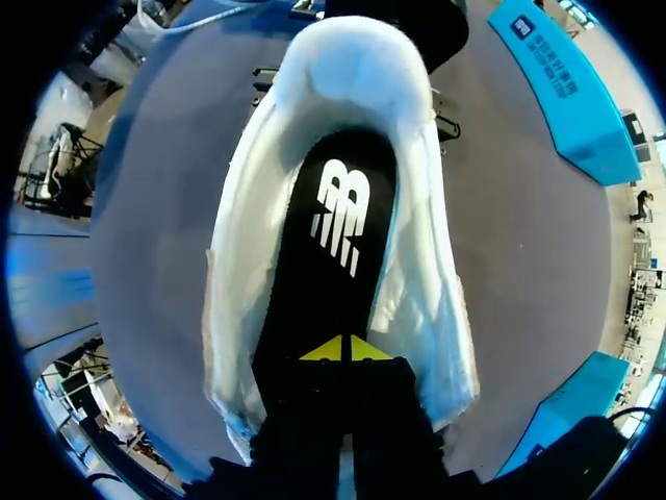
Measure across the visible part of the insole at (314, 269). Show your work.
True size ≈ 5.4 cm
Edge pixels: (278, 261), (376, 283)
Size in pixels = √((376 - 278)² + (283 - 261)²) = 100 px
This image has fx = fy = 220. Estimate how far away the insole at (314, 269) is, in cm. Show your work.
Distance from the camera = focal length × true size / size in pixels = 220 × 5.4 / 100 = 11.9 cm
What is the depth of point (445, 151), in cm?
16.2
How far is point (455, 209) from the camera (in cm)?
16.4
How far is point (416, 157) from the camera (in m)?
0.074
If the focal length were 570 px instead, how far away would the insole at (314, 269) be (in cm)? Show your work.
Distance from the camera = focal length × true size / size in pixels = 570 × 5.4 / 100 = 30.8 cm
